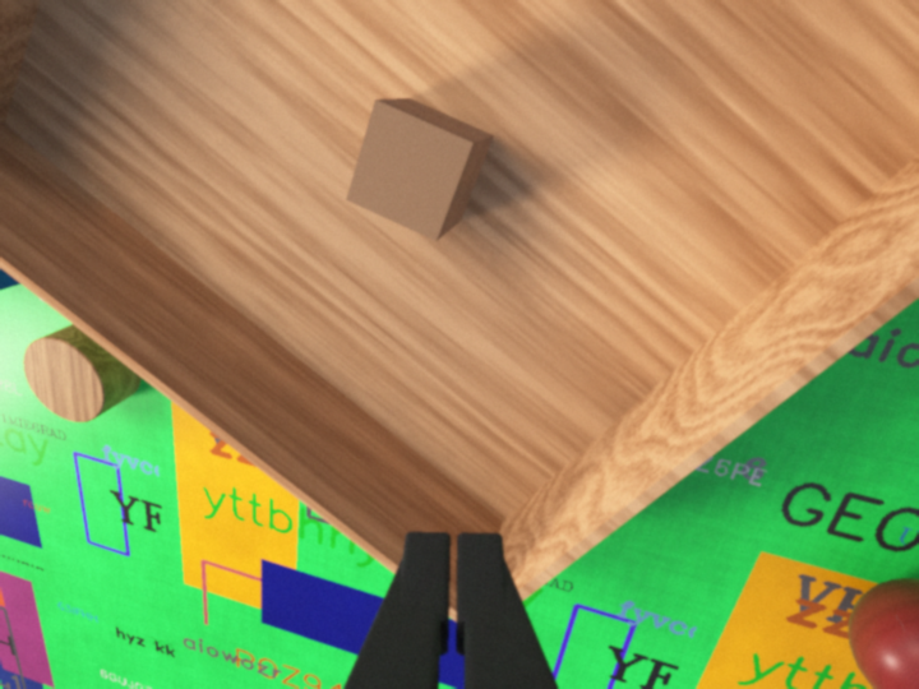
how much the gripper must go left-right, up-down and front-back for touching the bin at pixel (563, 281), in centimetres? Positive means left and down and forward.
[-3.5, -1.6, 11.2]
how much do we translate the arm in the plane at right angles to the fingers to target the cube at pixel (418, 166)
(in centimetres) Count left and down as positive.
[1.1, -5.3]
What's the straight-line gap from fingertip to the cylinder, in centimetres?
21.1
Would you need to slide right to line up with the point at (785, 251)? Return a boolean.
True
